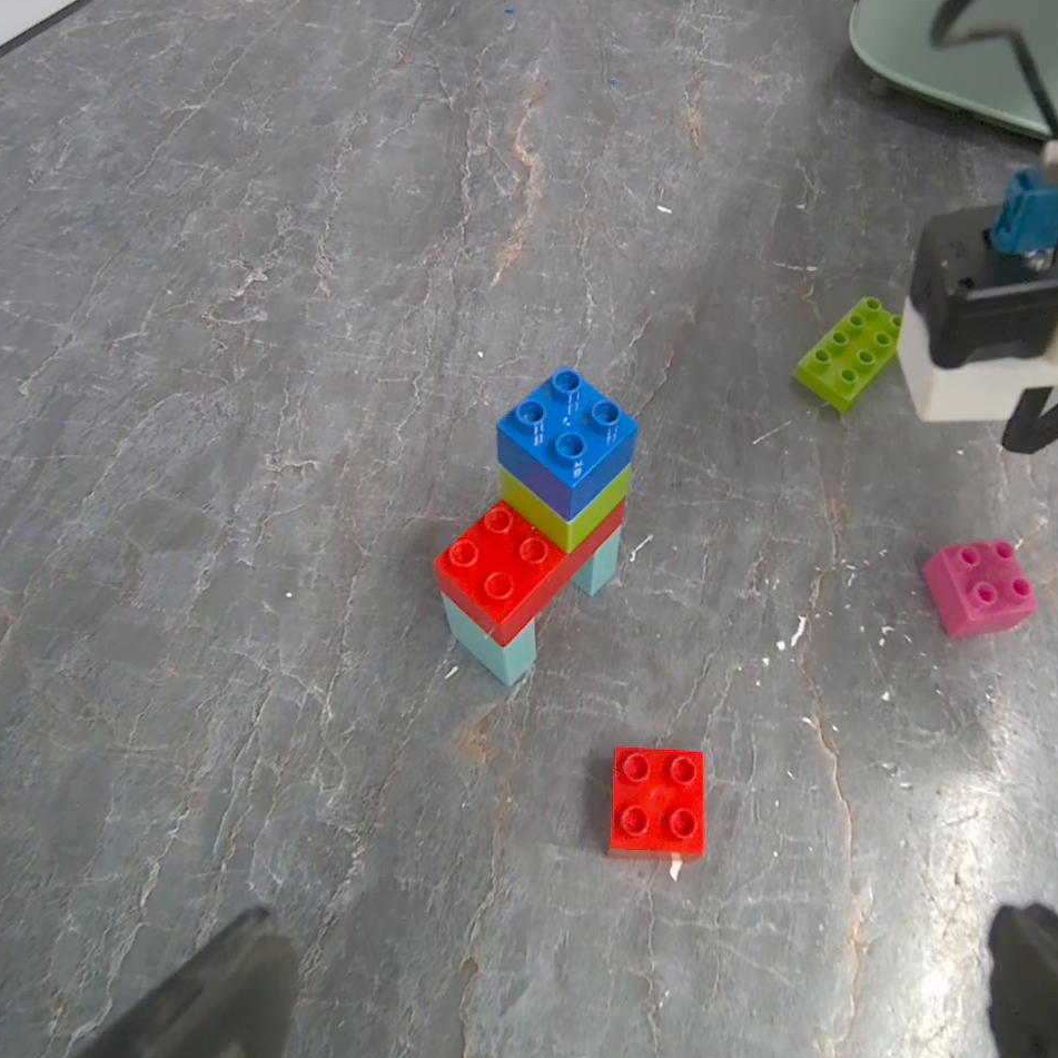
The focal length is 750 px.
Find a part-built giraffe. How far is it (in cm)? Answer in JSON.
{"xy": [544, 523], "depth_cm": 24.6}
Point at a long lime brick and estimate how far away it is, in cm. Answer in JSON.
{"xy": [848, 350], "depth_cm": 37.7}
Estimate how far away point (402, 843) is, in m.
0.257
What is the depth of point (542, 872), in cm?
25.7
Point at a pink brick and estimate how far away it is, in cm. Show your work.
Location: (978, 587)
Edge pixels: (935, 605), (1022, 570)
Span in pixels = √((1022 − 935)² + (605 − 570)²) = 94 px
Real span ≈ 3.8 cm
Depth = focal length × real span / span in pixels = 750 × 3.8 / 94 = 30.3 cm
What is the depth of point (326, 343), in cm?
35.6
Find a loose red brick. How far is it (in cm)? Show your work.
Location: (655, 801)
Edge pixels: (612, 800), (705, 804)
Span in pixels = √((705 − 612)² + (804 − 800)²) = 93 px
Real span ≈ 3.2 cm
Depth = focal length × real span / span in pixels = 750 × 3.2 / 93 = 25.8 cm
